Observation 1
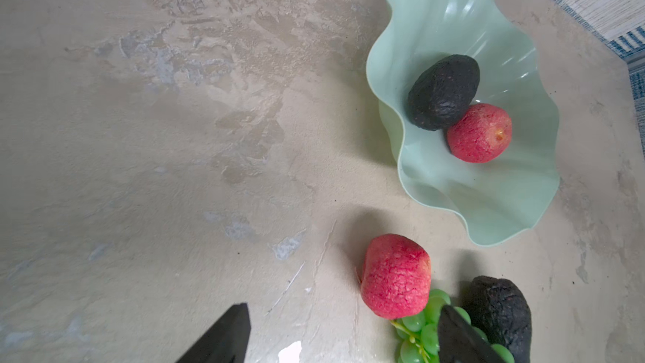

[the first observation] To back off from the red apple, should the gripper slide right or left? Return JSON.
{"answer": "left"}
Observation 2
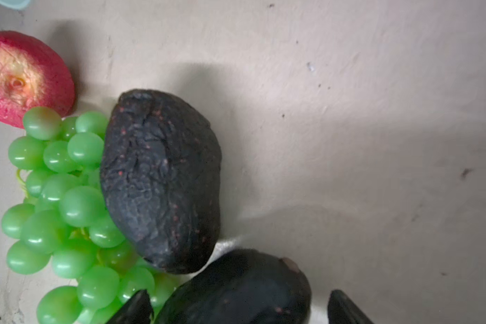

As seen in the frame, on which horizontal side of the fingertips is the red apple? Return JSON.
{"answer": "left"}
